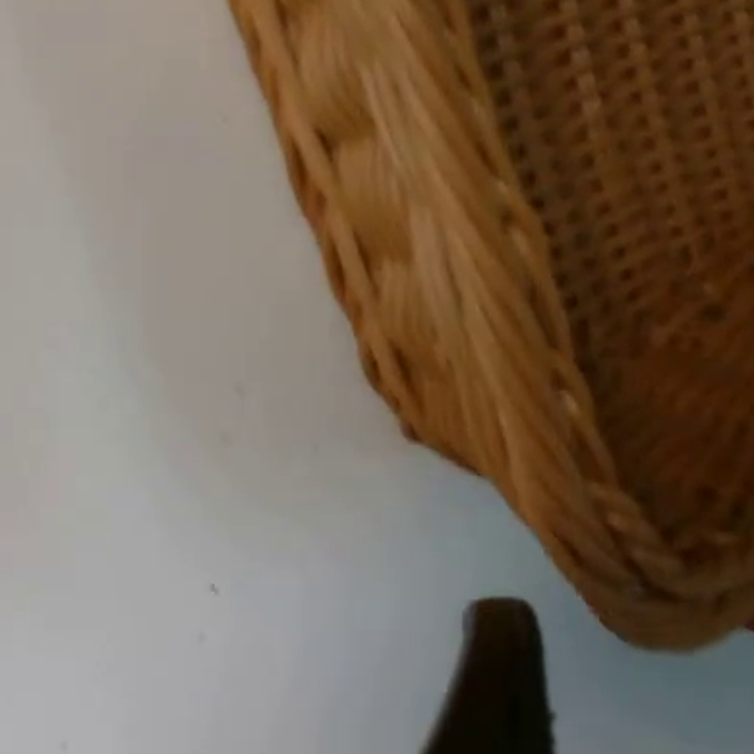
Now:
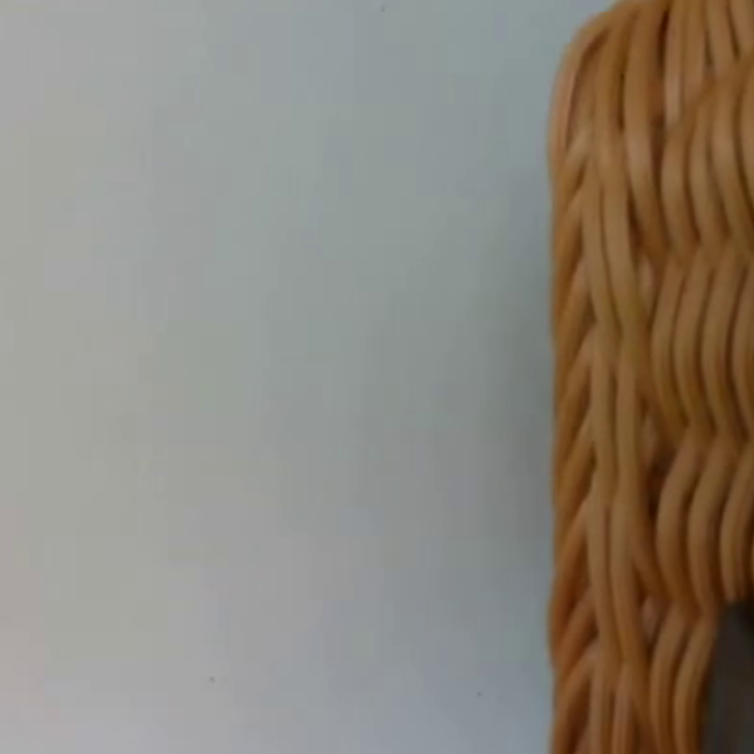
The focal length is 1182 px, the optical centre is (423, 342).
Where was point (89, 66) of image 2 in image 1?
out of view
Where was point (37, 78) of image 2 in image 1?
out of view
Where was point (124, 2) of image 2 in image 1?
out of view
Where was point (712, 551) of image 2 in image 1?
moved
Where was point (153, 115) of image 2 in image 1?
out of view
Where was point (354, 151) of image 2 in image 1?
out of view
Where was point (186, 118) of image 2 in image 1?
out of view
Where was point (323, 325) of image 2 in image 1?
out of view
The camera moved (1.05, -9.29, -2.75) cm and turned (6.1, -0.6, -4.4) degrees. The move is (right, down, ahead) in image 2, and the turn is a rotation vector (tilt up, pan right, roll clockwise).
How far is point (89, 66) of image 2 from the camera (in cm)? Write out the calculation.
Same point in image 1: out of view, so can't triangulate
Depth: about 24.0 cm
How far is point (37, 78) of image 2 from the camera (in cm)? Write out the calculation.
Same point in image 1: out of view, so can't triangulate
Depth: about 23.3 cm
